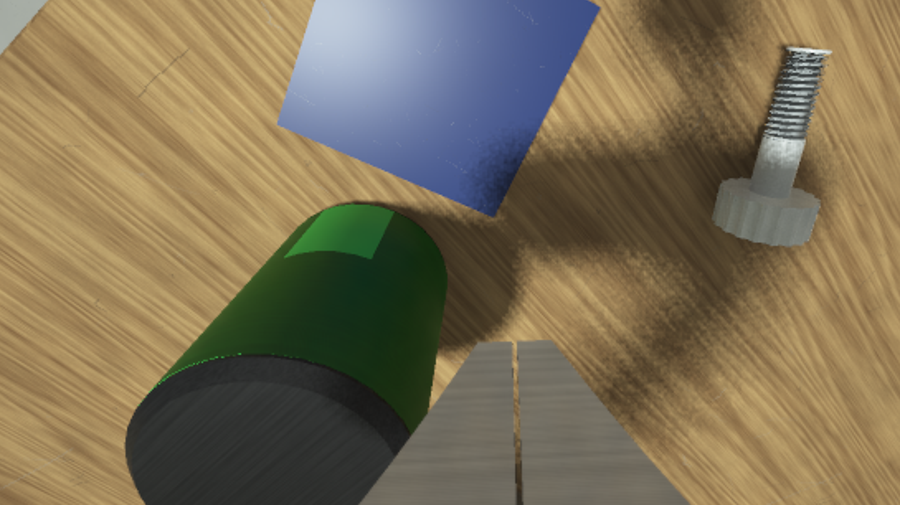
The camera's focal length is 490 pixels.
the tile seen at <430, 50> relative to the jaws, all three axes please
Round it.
left: 3 cm, up: 5 cm and forward: 12 cm
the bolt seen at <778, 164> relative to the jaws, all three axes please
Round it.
right: 10 cm, up: 1 cm and forward: 9 cm
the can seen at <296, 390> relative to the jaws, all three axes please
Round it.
left: 5 cm, down: 1 cm and forward: 1 cm
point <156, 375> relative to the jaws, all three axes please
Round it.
left: 18 cm, down: 10 cm and forward: 11 cm
